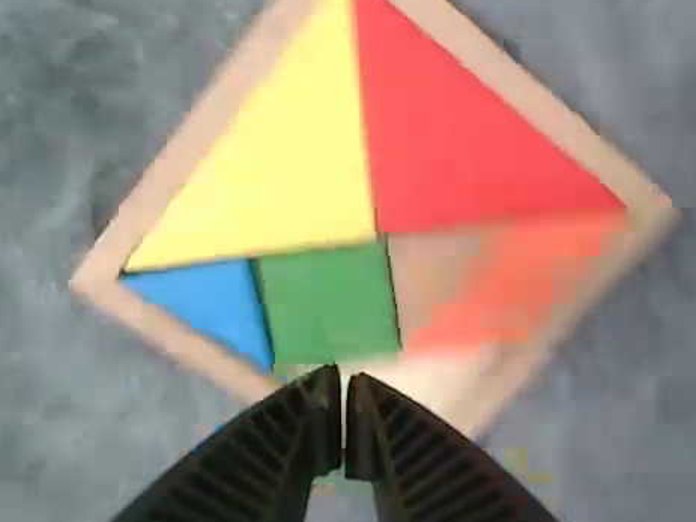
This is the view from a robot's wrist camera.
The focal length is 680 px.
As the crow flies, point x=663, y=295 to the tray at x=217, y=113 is 14.6 centimetres.
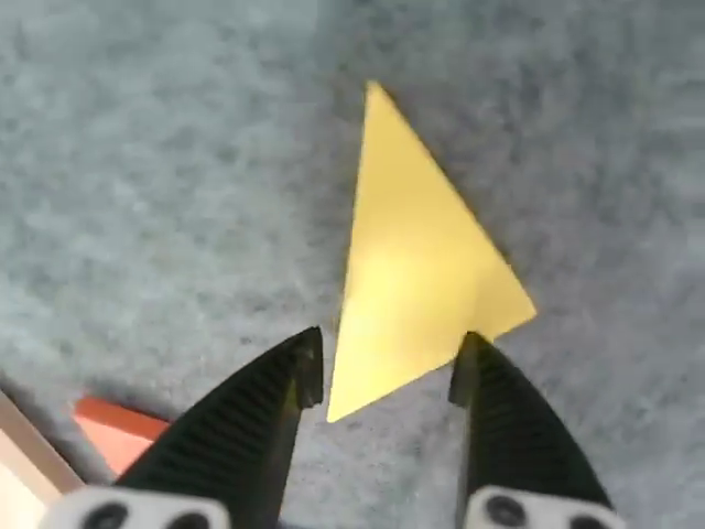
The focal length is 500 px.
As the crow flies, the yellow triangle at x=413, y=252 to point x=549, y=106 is 4.6 centimetres.
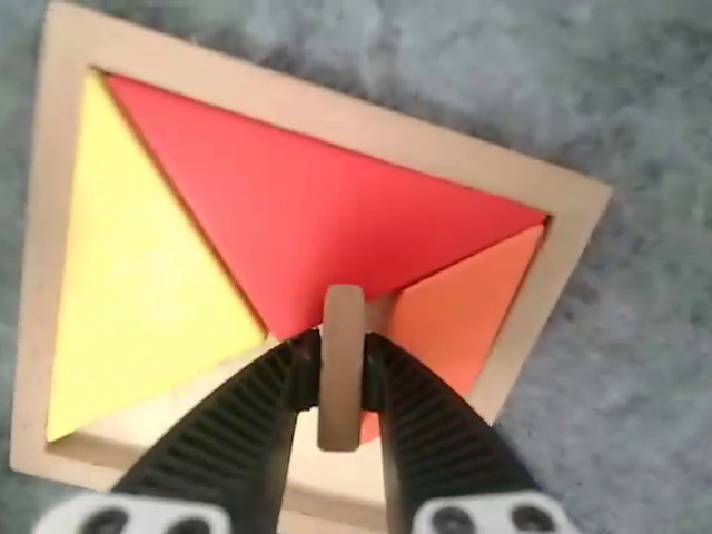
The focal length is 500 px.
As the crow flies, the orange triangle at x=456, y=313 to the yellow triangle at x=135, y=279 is 7.9 centimetres.
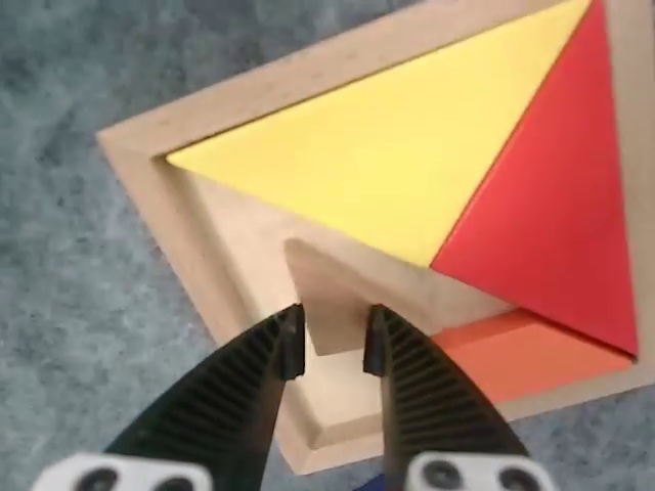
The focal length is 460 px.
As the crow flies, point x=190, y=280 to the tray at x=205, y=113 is 4.6 centimetres.
